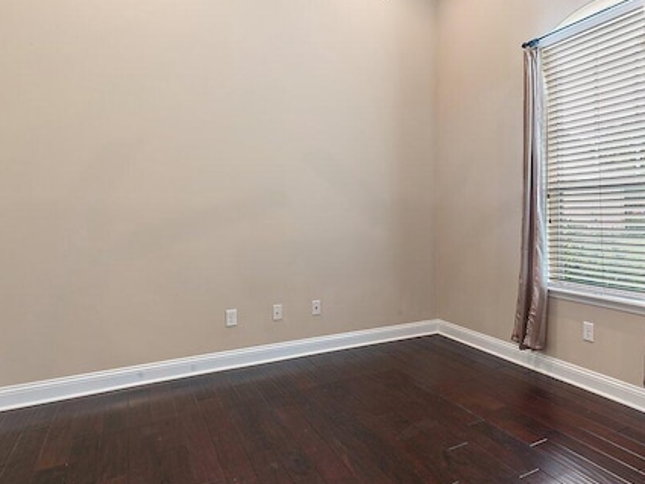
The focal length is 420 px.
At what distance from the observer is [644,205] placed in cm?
225

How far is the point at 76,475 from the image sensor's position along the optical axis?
2.13m

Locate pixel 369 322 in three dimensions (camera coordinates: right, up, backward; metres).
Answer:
(0.45, -0.72, -3.82)

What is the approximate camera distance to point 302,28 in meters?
3.44

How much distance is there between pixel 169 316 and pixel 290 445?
1.43 m

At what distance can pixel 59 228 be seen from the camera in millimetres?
2941

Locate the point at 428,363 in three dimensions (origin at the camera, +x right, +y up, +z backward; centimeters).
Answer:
(85, -94, -327)

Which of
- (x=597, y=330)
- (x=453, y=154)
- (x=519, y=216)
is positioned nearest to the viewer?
(x=597, y=330)

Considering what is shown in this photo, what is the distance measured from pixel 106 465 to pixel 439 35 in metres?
4.11

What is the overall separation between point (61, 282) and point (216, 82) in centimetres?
170

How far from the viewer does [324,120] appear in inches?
140

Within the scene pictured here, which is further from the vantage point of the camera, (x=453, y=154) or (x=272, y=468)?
(x=453, y=154)

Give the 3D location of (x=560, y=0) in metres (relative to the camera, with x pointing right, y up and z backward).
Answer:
(1.67, 1.69, -2.66)

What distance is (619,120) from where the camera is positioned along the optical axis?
235 centimetres

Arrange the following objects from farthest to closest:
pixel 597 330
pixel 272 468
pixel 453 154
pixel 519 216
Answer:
pixel 453 154, pixel 519 216, pixel 597 330, pixel 272 468

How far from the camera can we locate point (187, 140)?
3.17m

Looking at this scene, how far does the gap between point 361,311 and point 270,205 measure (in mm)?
1244

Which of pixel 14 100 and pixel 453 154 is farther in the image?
pixel 453 154

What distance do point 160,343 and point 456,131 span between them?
2975 millimetres

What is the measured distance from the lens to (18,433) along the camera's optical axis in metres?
2.58

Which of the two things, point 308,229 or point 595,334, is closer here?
point 595,334

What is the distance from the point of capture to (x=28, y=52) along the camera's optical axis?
2.81 meters

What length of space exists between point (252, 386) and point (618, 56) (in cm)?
318
